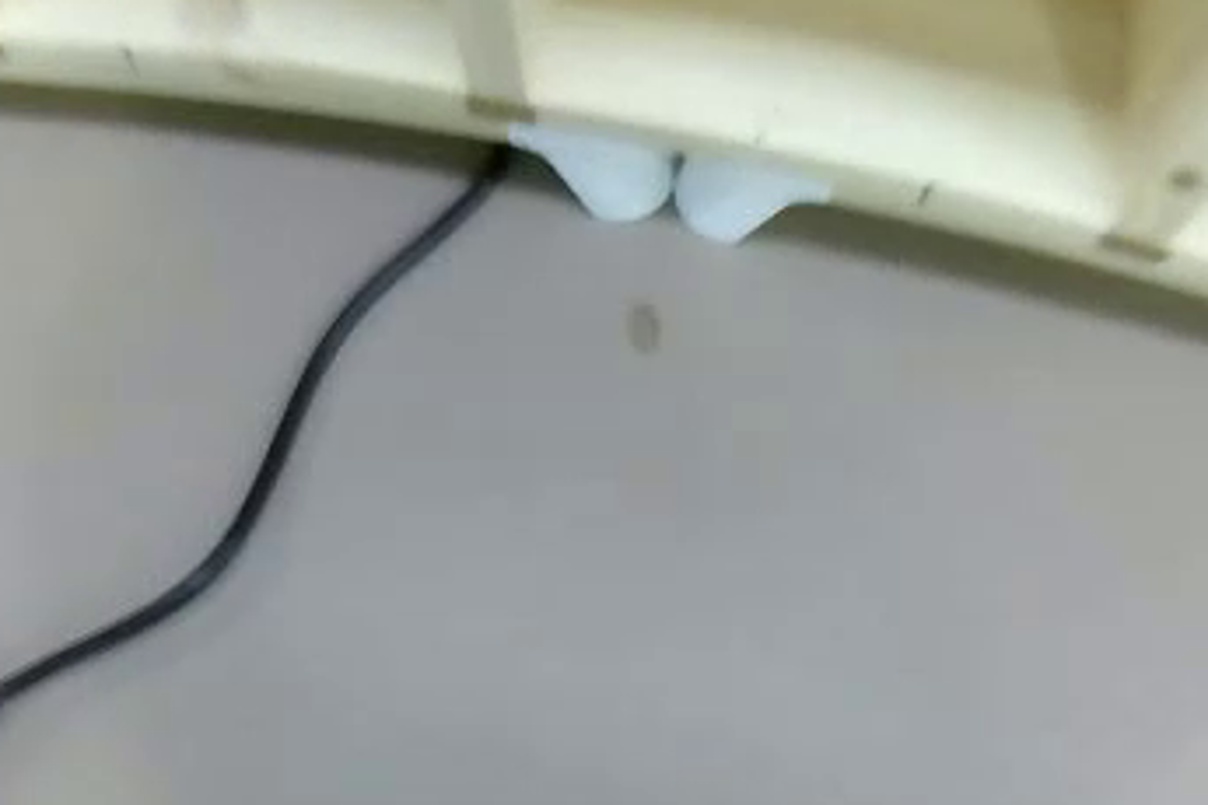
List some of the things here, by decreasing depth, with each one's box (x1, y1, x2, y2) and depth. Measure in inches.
white plastic piece: [508, 122, 679, 220]; 15.6 in
white plastic piece: [676, 154, 833, 245]; 15.4 in

